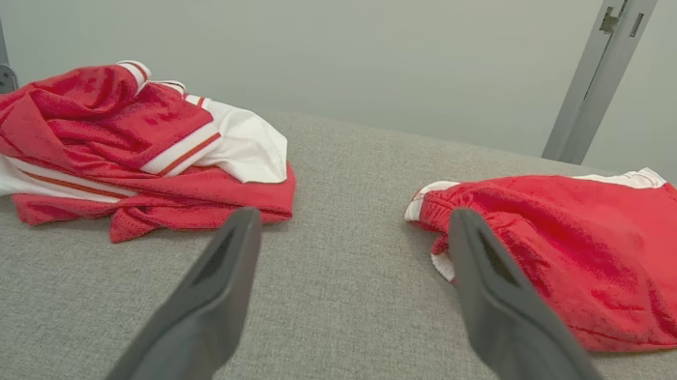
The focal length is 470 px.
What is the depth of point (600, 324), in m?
0.24
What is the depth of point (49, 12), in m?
0.79
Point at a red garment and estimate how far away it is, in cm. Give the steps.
Location: (96, 124)
Edge pixels: (127, 64), (148, 231)
Apparent size = √((148 - 127)² + (231 - 64)²) = 168 px
True size ≈ 11.3 cm
Depth = focal length · true size / apparent size = 470 · 11.3 / 168 = 31.6 cm
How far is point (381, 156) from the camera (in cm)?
44.1
